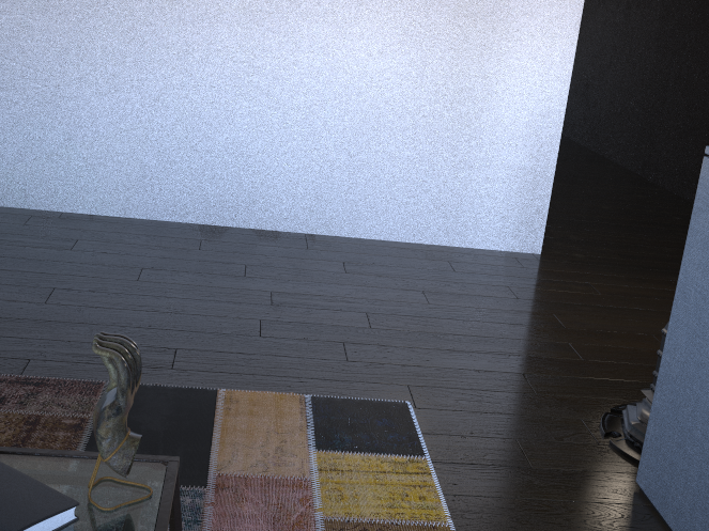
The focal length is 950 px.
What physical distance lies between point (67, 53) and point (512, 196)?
2024mm

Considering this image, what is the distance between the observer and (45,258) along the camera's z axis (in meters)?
3.48

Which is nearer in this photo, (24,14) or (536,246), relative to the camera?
(24,14)

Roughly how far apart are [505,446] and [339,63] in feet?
6.97

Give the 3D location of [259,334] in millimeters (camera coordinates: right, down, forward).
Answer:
(-298, 217, 2989)

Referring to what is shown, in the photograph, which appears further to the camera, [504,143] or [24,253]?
[504,143]

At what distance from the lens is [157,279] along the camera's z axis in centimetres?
339

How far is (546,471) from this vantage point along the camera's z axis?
7.66 feet

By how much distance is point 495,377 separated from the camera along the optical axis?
2.88 meters

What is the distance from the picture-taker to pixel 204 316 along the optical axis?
3.09 m

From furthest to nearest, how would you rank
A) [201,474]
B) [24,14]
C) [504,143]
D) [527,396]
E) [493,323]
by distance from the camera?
[504,143]
[24,14]
[493,323]
[527,396]
[201,474]

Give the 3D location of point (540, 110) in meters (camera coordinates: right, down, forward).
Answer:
(0.83, -0.69, 4.18)

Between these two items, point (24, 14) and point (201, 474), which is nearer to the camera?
point (201, 474)

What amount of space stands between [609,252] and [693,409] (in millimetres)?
2594

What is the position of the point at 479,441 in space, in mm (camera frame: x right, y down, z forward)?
(321, 452, 2450)

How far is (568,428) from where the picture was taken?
2.59 meters

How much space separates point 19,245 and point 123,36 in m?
0.98

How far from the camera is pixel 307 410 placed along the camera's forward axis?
2.49 metres

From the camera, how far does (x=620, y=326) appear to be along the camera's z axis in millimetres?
3495

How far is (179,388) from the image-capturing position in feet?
8.29

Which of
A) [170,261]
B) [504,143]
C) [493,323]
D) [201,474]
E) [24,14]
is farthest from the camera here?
[504,143]

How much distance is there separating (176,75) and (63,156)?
1.96 ft

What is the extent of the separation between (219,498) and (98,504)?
82cm
